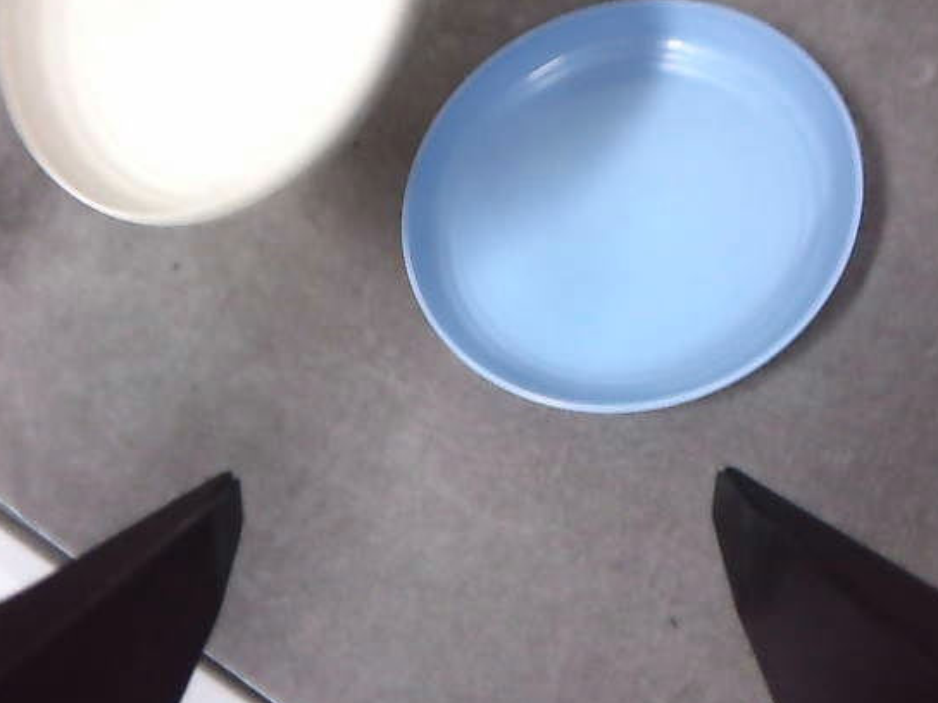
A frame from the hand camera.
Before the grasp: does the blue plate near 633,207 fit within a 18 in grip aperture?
Yes

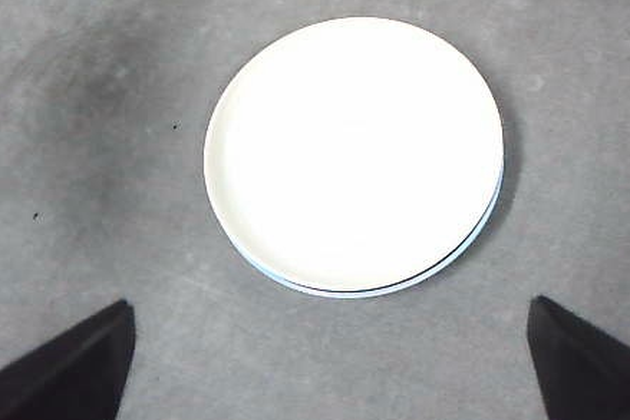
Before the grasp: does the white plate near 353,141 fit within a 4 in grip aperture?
No

